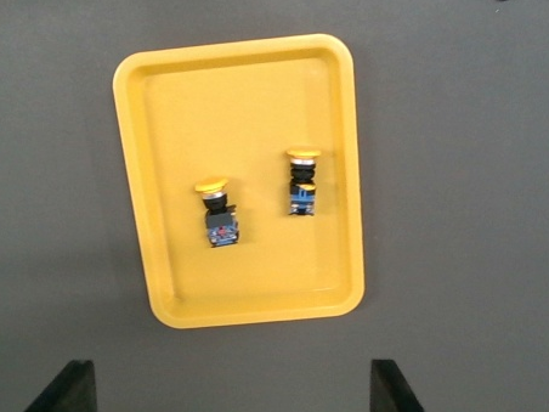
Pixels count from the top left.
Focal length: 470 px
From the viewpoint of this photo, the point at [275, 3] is 53 cm away.
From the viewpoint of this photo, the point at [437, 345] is 63 cm away.
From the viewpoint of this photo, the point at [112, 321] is 62 cm away.
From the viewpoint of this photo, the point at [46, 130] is 56 cm away.
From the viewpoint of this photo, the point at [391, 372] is 14 cm away.
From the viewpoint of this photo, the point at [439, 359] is 64 cm away.
